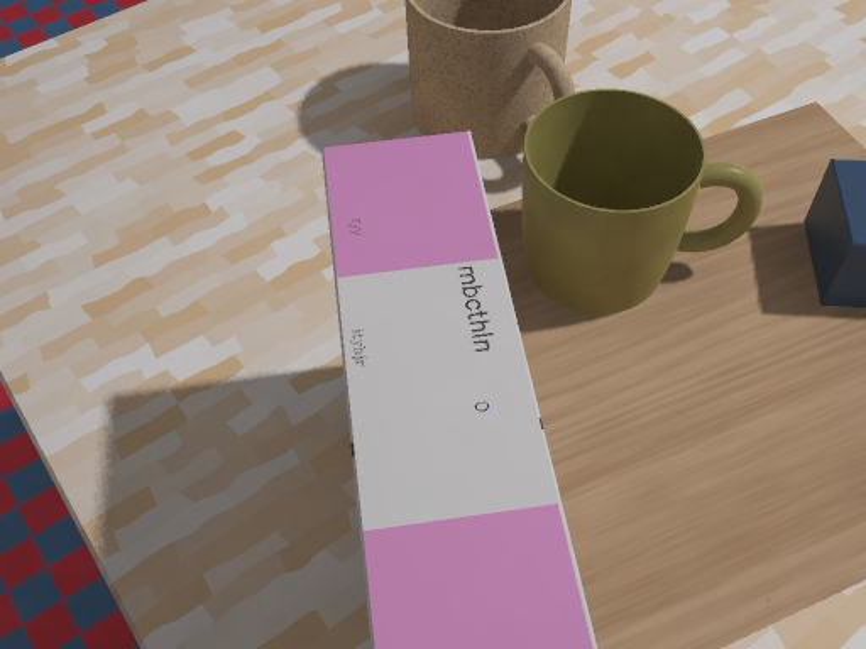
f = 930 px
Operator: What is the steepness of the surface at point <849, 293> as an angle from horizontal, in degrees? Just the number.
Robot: 90
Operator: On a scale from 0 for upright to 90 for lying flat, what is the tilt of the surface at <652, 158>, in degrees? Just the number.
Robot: 3
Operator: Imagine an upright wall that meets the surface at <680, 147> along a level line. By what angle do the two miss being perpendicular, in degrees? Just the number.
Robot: 89
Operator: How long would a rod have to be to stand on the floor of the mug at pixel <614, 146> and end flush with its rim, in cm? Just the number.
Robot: 6.7
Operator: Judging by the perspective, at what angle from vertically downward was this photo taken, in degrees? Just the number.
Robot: 37
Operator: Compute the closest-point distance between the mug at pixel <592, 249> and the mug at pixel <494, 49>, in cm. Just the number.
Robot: 1.2
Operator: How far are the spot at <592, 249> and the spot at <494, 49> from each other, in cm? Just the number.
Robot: 11.2
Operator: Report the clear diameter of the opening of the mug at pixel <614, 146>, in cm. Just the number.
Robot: 7.1
